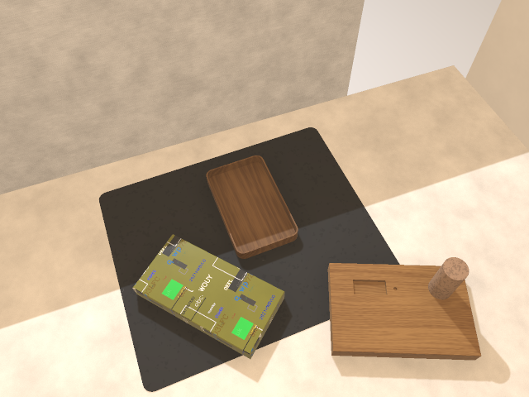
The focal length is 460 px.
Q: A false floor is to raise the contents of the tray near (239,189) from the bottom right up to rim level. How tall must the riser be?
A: 1.5 centimetres
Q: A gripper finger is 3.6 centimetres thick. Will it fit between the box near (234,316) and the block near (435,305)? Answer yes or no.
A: yes
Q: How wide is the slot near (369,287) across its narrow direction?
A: 2.0 centimetres
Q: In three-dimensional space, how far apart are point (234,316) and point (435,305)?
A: 25.2 centimetres
